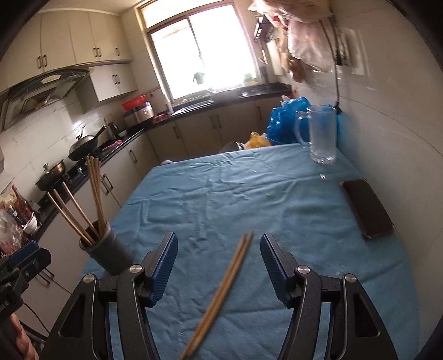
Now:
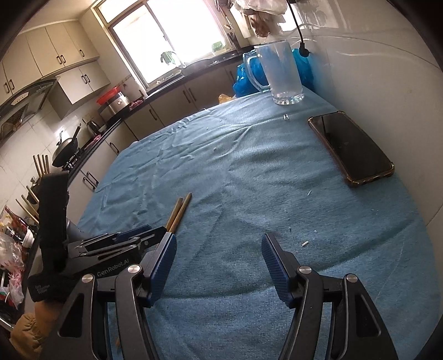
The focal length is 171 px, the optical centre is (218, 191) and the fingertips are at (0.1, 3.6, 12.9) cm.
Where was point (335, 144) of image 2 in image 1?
[358, 206]
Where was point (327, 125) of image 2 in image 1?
[354, 190]
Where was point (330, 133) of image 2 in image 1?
[355, 197]
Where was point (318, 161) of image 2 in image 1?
[346, 218]
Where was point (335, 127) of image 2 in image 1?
[359, 193]
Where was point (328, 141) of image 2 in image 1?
[353, 203]
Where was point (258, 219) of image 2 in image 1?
[308, 256]
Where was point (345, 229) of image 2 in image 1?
[361, 265]
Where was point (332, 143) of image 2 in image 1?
[355, 206]
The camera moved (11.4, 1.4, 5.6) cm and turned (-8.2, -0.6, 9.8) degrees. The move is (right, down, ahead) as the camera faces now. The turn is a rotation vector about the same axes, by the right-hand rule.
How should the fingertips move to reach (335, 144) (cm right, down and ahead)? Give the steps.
In image 1: (358, 206)
Lens distortion: too large to triangulate
Estimated depth ≈ 18.9 cm
Right of the camera ≈ 16.3 cm
Down from the camera ≈ -6.6 cm
From the fingertips = (right, down, depth) − fingertips = (16.3, -6.6, 18.9) − (0.1, 3.6, 12.9) = (16.2, -10.2, 6.0) cm
Between the fingers? no
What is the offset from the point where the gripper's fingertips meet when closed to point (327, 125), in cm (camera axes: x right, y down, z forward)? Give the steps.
In image 1: (354, 190)
Lens distortion: too large to triangulate
Estimated depth ≈ 21.8 cm
Right of the camera ≈ 17.7 cm
Down from the camera ≈ -10.7 cm
From the fingertips = (right, down, depth) − fingertips = (17.7, -10.7, 21.8) − (0.1, 3.6, 12.9) = (17.6, -14.3, 8.9) cm
Between the fingers? no
